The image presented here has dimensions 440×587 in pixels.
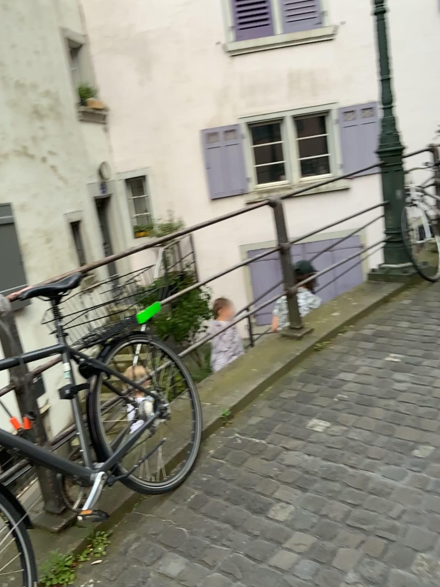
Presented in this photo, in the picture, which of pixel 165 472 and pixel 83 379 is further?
pixel 165 472

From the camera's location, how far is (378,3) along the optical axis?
4258 millimetres

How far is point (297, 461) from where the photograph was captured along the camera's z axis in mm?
2498

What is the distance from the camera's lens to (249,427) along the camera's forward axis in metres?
2.82

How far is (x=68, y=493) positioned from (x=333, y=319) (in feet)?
7.60

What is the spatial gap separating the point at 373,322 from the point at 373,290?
635 mm

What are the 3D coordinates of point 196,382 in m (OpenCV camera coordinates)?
(-0.13, 0.52, 3.28)

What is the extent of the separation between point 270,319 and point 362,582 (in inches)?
104

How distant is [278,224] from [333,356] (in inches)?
35.6

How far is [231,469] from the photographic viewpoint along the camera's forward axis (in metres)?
2.51

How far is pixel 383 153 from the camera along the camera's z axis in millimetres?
4476

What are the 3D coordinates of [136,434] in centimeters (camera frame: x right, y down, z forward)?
(-35, 59, 235)

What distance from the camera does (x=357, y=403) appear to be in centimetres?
291

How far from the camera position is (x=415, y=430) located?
102 inches

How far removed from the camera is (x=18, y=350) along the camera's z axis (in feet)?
6.79

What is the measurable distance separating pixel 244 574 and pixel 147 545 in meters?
0.41

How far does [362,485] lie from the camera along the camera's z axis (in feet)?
7.48

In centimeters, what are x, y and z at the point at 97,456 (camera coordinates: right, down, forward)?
(-49, 64, 223)

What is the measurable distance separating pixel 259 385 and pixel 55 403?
1315mm
